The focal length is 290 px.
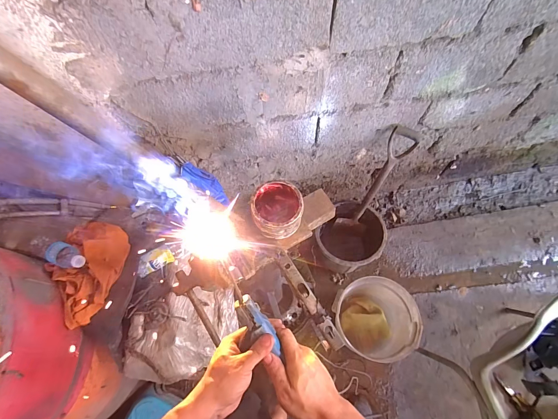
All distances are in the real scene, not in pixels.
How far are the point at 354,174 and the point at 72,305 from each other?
1245 millimetres

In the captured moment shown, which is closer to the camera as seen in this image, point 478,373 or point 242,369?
point 242,369

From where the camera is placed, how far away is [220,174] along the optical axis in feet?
4.20

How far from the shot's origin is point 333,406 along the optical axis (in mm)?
421

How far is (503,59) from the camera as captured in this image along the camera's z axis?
0.94 meters

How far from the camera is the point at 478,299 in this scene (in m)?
1.44

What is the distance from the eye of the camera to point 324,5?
68.5 centimetres

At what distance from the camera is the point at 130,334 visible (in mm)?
864

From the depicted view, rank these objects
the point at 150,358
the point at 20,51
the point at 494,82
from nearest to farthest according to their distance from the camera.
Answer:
the point at 20,51
the point at 150,358
the point at 494,82

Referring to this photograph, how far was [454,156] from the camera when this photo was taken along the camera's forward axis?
149.7 centimetres

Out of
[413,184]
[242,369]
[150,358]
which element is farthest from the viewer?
[413,184]

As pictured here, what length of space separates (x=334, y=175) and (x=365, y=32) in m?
0.76

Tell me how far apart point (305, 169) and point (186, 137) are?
56.4cm

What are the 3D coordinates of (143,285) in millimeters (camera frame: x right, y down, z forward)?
(-416, 233, 901)

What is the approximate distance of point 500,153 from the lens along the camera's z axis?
5.121 ft

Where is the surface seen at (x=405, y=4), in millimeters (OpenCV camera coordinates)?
(308, -500, 718)

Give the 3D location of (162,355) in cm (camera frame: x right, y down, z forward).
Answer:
(-33.2, 41.8, 83.9)

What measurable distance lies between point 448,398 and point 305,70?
1.46 meters

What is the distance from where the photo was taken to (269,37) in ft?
2.41

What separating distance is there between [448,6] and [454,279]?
1235 mm

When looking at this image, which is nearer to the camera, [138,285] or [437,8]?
[437,8]

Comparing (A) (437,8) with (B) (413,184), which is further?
(B) (413,184)

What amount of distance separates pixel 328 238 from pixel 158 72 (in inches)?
39.64
